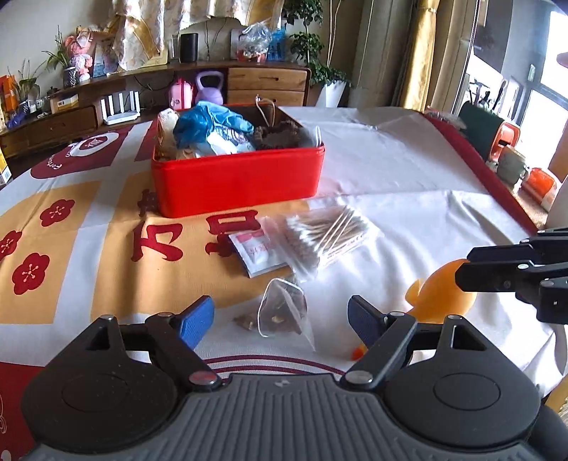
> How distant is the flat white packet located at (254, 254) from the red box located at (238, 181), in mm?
Approximately 77 mm
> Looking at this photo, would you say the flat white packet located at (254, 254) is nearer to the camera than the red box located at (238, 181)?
Yep
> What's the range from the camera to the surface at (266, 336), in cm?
Approximately 17.1 cm
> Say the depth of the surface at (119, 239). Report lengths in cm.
Approximately 21.8 cm
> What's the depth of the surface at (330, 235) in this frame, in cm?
Approximately 22.3 cm
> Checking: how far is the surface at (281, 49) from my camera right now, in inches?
Approximately 59.5 in
